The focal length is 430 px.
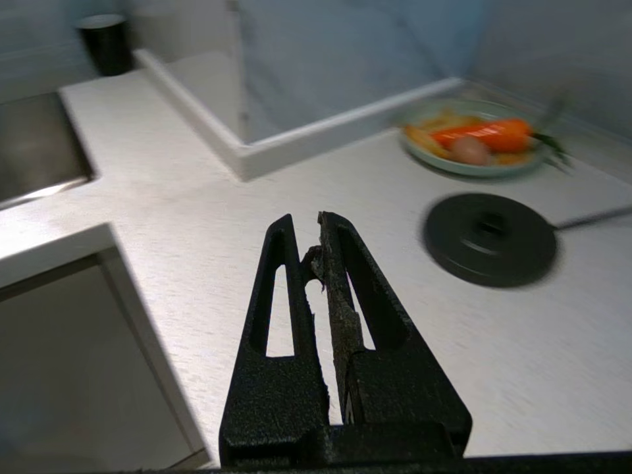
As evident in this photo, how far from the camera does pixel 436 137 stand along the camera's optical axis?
59.6 cm

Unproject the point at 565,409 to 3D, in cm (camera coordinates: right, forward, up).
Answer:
(19.1, 33.9, -13.2)

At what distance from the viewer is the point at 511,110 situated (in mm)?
646

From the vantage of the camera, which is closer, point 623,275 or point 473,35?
point 623,275

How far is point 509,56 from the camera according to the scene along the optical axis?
652 mm

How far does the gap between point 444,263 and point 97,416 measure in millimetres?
656

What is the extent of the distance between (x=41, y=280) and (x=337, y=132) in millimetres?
436

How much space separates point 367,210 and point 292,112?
0.17m

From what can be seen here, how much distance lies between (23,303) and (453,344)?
0.51 meters

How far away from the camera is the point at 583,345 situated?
0.38m

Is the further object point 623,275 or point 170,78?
point 170,78

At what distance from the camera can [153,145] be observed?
0.63 meters

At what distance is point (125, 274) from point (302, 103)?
34.0 centimetres

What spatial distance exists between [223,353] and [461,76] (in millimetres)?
587

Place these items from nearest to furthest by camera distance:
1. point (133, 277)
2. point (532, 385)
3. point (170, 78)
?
point (532, 385), point (133, 277), point (170, 78)

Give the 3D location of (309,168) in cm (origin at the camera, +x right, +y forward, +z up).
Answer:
(-1.1, 58.2, 9.4)

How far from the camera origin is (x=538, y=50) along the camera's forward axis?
0.62m

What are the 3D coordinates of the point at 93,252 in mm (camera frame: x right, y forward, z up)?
(-282, 513, -20)

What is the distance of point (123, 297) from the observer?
0.60 m

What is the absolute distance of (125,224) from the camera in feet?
1.62

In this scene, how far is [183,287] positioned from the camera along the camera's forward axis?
42.3 centimetres

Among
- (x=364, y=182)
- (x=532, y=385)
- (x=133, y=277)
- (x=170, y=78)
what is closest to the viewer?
(x=532, y=385)
